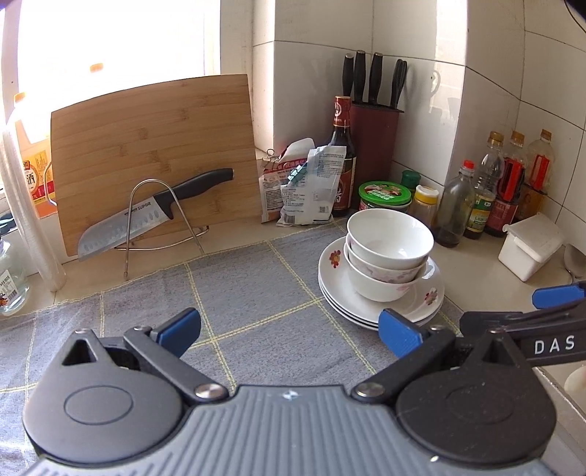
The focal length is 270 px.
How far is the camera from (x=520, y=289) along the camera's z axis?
1.227 ft

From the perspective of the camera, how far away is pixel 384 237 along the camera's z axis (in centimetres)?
35.2

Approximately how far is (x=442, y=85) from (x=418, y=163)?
17.8cm

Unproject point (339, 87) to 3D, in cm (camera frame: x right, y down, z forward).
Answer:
(10.8, -34.7, 52.1)

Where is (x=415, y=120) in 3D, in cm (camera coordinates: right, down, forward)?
(25.9, -26.0, 48.1)

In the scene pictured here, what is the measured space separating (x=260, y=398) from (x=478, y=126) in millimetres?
583

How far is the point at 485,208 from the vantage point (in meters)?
0.46

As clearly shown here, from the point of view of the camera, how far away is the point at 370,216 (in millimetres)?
350

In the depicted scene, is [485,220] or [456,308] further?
[485,220]

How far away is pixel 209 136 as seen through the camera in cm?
39.6

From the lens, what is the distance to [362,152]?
1.675 feet

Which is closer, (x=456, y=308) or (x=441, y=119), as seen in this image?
(x=456, y=308)

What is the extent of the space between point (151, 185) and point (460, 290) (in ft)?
1.70

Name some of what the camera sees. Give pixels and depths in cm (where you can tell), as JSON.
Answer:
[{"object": "grey checked cloth", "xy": [256, 304], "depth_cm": 36.1}, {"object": "cutting board", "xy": [154, 154], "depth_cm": 36.9}, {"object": "wire rack", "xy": [154, 212]}]

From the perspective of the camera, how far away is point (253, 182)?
440 millimetres

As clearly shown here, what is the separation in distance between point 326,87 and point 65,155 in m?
0.52

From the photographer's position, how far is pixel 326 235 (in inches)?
19.65

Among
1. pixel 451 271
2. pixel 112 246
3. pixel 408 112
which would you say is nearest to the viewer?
pixel 112 246
